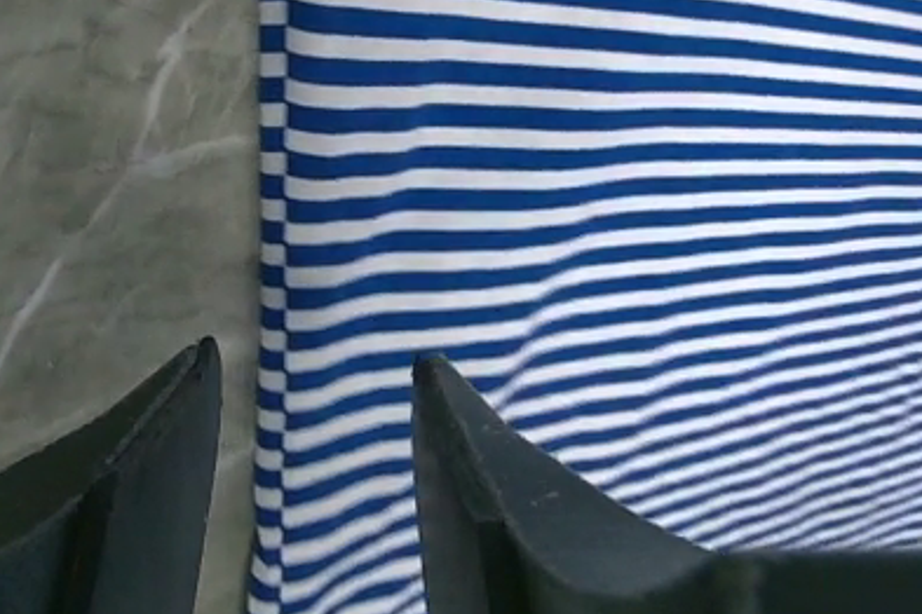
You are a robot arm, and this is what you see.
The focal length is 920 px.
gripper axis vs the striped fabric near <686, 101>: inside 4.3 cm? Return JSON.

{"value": false}

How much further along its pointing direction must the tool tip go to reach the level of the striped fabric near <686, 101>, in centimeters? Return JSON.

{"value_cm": 10.9}

